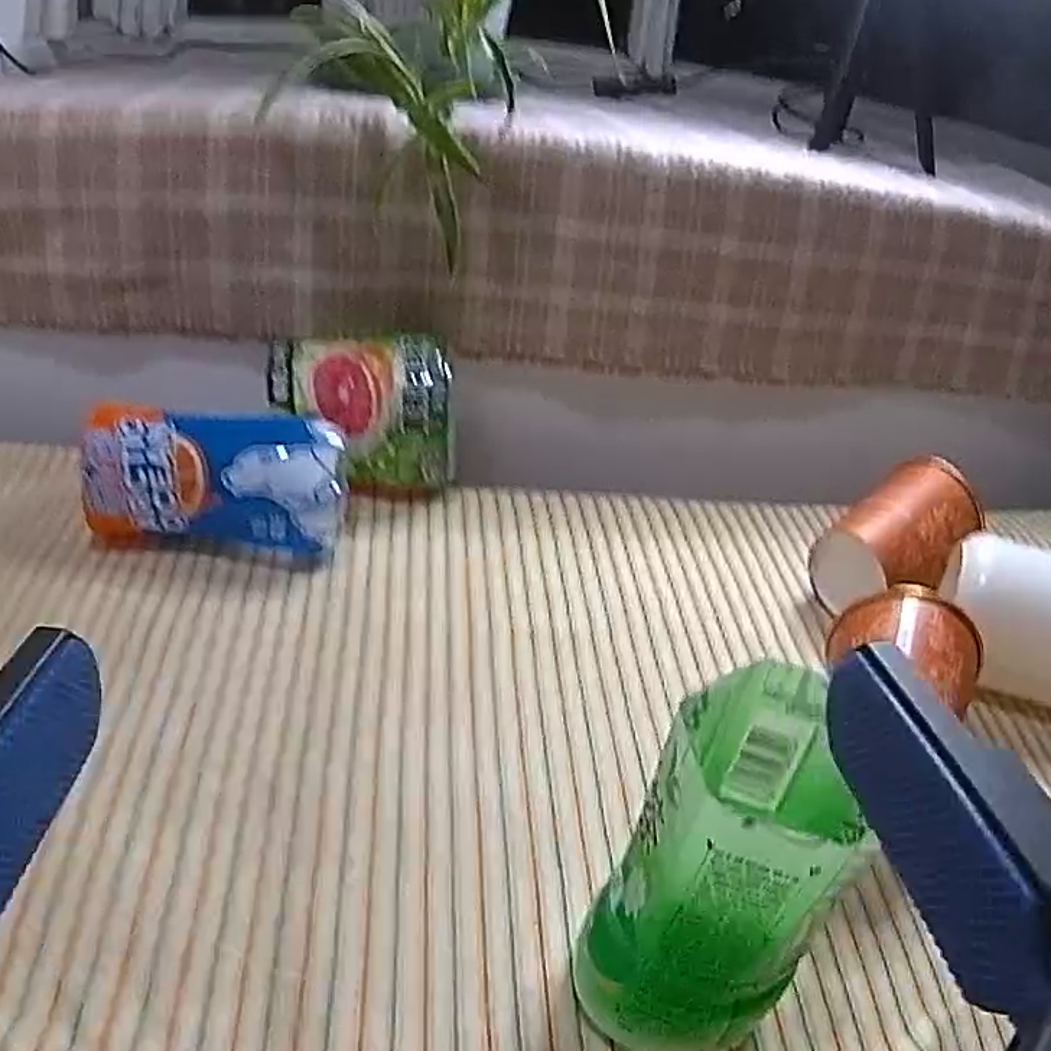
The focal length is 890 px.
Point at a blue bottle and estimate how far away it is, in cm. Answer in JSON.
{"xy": [212, 481], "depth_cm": 38.9}
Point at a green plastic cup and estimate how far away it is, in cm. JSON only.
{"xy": [721, 865], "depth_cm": 17.0}
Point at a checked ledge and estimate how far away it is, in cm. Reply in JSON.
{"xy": [596, 259], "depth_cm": 48.7}
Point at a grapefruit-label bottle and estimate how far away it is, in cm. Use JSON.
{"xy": [365, 410], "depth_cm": 44.7}
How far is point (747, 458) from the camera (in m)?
0.544
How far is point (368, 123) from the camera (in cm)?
45.6
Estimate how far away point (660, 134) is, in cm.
51.7
